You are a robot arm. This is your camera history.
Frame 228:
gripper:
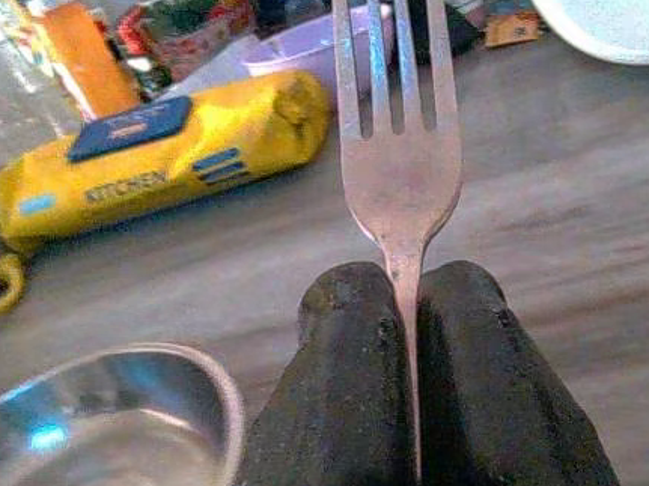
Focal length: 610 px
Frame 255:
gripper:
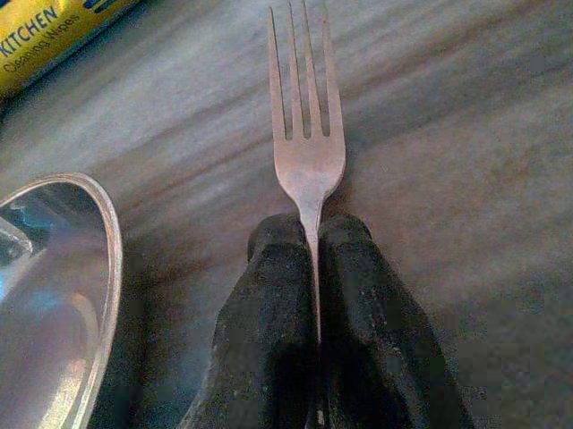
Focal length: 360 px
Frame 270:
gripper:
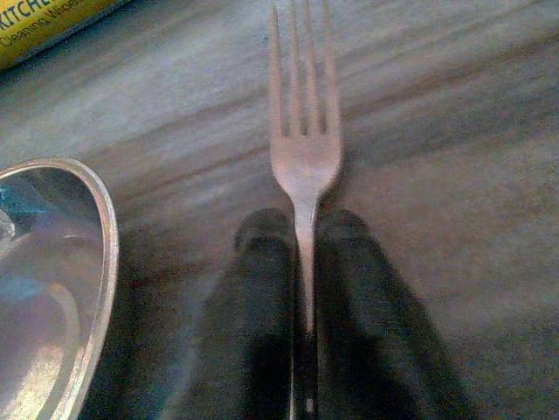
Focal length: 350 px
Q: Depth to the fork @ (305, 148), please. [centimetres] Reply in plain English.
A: Seen from the camera, the fork @ (305, 148) lies at a depth of 12.2 cm.
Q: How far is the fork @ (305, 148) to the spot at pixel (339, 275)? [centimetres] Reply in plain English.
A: Measured point to point, the fork @ (305, 148) and the spot at pixel (339, 275) are 5.9 cm apart.
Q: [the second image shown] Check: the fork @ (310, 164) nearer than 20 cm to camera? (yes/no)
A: Yes
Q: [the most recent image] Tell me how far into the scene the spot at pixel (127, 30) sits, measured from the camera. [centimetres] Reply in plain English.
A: The camera's distance to the spot at pixel (127, 30) comes out to 25.4 cm.
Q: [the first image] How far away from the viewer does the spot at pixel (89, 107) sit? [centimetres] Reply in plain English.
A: The depth of the spot at pixel (89, 107) is 56.7 cm.
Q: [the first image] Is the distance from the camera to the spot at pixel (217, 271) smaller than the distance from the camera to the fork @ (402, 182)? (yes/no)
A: No
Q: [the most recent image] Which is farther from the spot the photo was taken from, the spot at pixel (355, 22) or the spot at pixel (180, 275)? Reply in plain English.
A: For the spot at pixel (355, 22) versus the spot at pixel (180, 275), the deeper object is the spot at pixel (355, 22).
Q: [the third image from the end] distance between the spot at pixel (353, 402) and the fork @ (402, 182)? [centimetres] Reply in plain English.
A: The distance from the spot at pixel (353, 402) to the fork @ (402, 182) is 6.1 cm.
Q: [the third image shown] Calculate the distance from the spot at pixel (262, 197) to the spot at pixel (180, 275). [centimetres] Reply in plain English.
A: In the real scene, the spot at pixel (262, 197) and the spot at pixel (180, 275) are separated by 3.6 cm, point to point.
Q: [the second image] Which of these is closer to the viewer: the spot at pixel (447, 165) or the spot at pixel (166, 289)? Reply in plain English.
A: Of the spot at pixel (447, 165) and the spot at pixel (166, 289), the camera is closer to the spot at pixel (447, 165).
